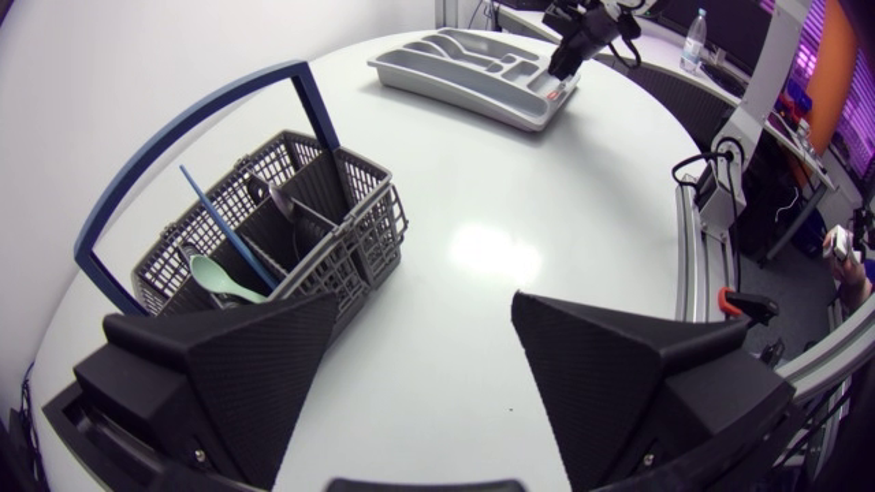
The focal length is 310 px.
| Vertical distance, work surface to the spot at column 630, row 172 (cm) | 0 |
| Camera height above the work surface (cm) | 28 |
